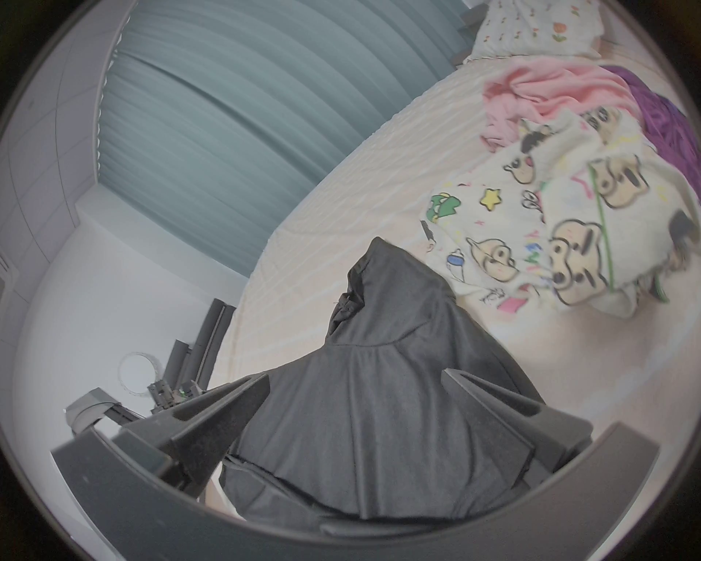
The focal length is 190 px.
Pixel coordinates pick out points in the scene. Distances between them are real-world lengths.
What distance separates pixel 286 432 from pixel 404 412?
0.651 ft

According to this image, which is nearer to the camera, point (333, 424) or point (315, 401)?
point (333, 424)

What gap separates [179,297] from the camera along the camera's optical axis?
5.815 ft

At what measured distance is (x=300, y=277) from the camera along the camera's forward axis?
1.568 feet

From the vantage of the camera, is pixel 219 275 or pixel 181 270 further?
pixel 219 275

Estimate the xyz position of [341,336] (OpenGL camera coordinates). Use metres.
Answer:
(-0.013, -0.076, -0.251)

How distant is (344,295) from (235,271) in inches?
102.56

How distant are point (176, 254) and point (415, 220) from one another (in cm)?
275.2

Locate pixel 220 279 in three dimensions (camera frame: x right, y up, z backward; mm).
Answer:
(-1684, 22, -2163)

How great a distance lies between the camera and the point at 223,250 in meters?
2.041

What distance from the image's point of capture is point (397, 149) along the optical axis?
453 mm

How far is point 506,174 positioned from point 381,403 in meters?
0.241

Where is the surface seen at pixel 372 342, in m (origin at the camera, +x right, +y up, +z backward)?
(0.025, -0.071, -0.210)

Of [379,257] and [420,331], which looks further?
[379,257]

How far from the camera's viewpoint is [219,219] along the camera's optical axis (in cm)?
169.5

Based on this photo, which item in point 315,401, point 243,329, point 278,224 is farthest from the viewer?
point 278,224

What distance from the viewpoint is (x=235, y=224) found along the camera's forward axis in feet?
5.782

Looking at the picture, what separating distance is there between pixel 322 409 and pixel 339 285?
195mm

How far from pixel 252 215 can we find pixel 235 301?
1185 millimetres

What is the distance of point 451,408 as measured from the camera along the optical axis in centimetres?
11.5

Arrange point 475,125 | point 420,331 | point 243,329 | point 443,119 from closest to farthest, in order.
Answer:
point 420,331 < point 475,125 < point 443,119 < point 243,329

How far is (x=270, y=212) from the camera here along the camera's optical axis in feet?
5.407

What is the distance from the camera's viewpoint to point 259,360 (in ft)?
1.415
